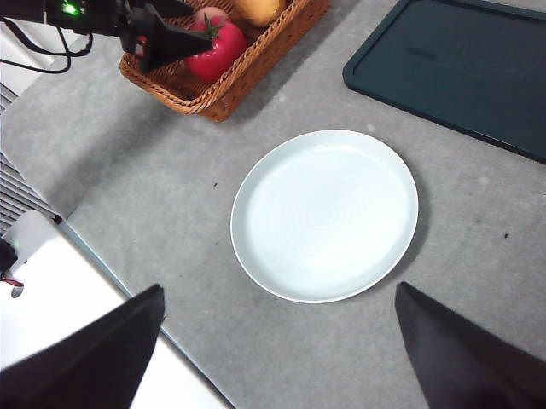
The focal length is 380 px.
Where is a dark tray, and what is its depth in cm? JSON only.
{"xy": [457, 63], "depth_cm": 40.9}
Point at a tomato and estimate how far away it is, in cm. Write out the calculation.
Location: (209, 64)
Opposite edges: (188, 68), (232, 24)
Span in pixels = √((232 - 188)² + (68 - 24)²) = 62 px
Physical span ≈ 7.8 cm
Depth = focal length × physical span / span in pixels = 380 × 7.8 / 62 = 47.8 cm
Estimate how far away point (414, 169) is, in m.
0.376
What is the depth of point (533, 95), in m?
0.364
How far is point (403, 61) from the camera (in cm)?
43.5
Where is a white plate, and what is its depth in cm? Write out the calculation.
Location: (325, 210)
Opposite edges: (231, 216), (416, 216)
Span in pixels = 416 - 231 = 185 px
Physical span ≈ 18.3 cm
Depth = focal length × physical span / span in pixels = 380 × 18.3 / 185 = 37.6 cm
